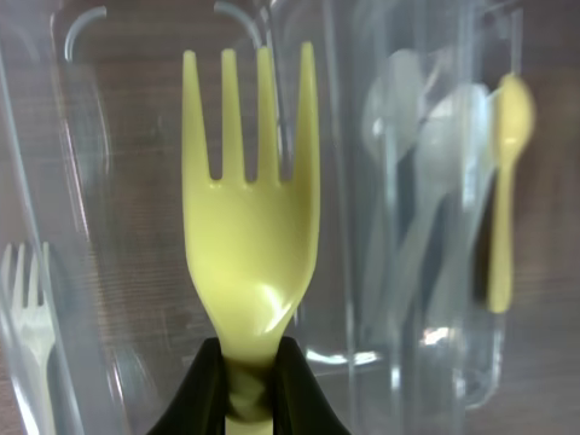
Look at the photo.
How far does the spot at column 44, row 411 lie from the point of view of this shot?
The spot at column 44, row 411 sits about 21.0 cm away.
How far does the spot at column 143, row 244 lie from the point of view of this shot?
The spot at column 143, row 244 sits about 21.2 cm away.
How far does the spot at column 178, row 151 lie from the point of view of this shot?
The spot at column 178, row 151 sits about 20.9 cm away.
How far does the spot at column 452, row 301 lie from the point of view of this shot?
The spot at column 452, row 301 sits about 28.5 cm away.
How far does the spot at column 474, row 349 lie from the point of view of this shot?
The spot at column 474, row 349 sits about 29.9 cm away.
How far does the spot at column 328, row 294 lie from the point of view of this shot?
The spot at column 328, row 294 sits about 25.3 cm away.
